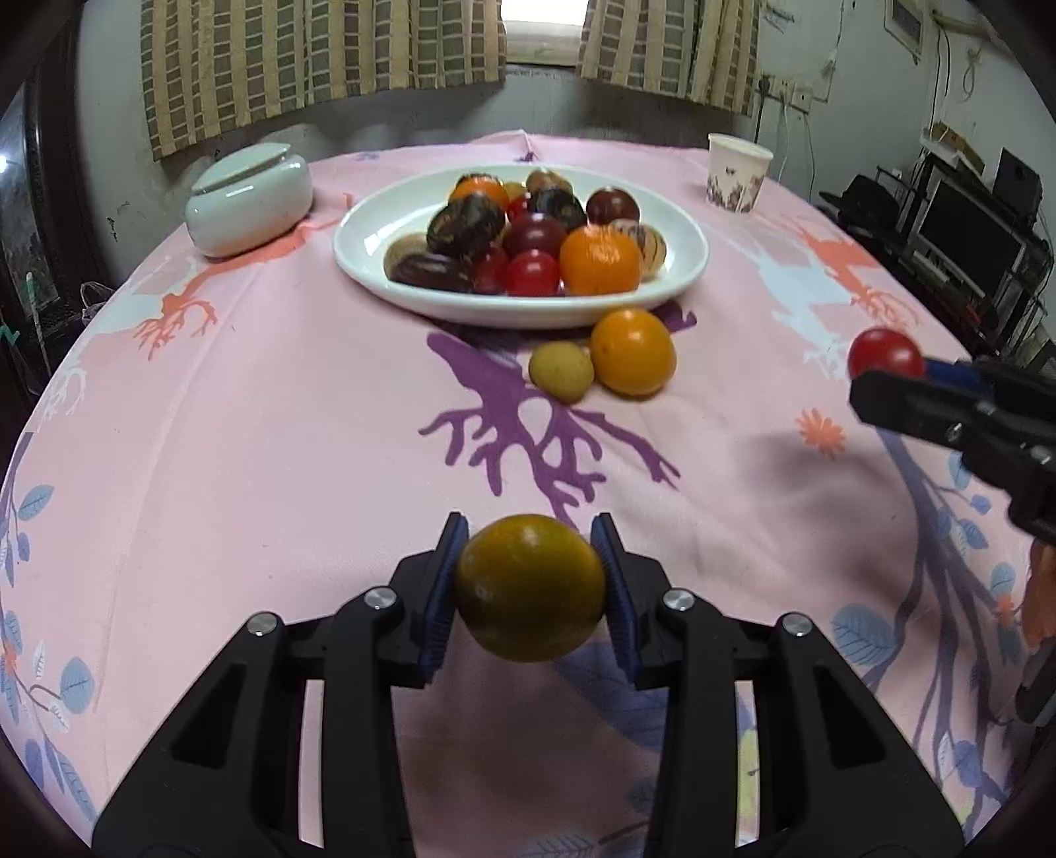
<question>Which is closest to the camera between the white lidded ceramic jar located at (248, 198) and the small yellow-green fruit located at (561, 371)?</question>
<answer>the small yellow-green fruit</answer>
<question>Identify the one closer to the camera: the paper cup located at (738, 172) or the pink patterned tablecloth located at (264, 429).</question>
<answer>the pink patterned tablecloth</answer>
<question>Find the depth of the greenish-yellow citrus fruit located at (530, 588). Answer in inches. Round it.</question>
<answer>3 inches</answer>
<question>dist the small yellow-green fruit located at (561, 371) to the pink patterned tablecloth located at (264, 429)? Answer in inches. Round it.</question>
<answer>5 inches</answer>
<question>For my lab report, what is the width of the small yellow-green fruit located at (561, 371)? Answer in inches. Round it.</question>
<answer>1 inch</answer>
